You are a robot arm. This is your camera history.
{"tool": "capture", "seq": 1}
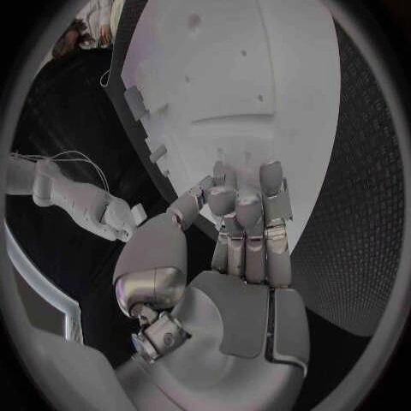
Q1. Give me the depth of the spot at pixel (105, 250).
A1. 1.119 m

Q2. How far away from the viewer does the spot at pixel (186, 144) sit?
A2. 0.185 m

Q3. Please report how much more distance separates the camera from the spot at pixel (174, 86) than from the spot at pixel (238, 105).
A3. 0.034 m

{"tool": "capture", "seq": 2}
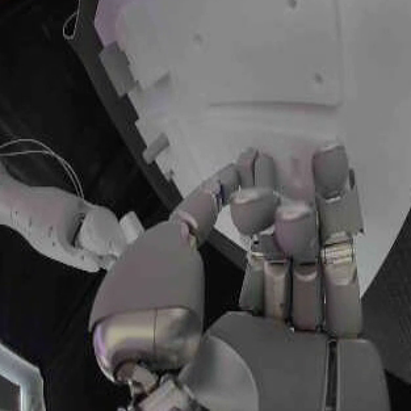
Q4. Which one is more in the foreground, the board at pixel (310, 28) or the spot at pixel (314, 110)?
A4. The board at pixel (310, 28)

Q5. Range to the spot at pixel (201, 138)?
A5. 0.192 m

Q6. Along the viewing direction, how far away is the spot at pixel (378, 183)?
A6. 0.072 m

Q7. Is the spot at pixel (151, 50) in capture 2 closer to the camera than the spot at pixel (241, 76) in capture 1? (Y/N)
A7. N

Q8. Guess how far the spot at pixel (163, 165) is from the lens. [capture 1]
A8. 0.301 m

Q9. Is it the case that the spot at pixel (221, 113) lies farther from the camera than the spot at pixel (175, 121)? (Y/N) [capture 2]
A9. N

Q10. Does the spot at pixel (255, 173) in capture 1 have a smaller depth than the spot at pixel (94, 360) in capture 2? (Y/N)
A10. Y

